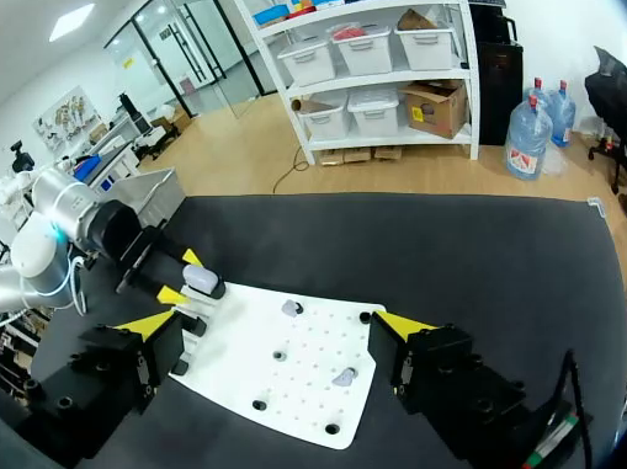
- The point at <287, 11> and the point at <404, 235>: which of them is farther from the lens?
= point at <287, 11>
- The point at <168, 339> and the point at <95, 148>: which of them is farther from the lens?
= point at <95, 148>
- The point at <68, 165> and the point at <465, 262>: which of them is farther from the lens?
= point at <68, 165>
- Could you estimate how far the point at <186, 129> is from the camera, in centimetres? Just the number.
= 345.7
